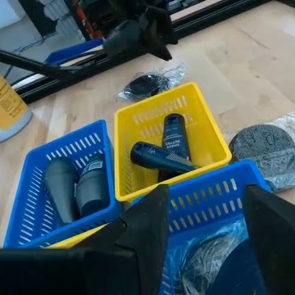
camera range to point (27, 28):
432.2 cm
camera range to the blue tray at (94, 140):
36.5 cm
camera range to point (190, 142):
34.0 cm
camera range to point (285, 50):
40.8 cm
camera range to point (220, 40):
51.6 cm
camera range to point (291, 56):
39.1 cm
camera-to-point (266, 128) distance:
29.7 cm
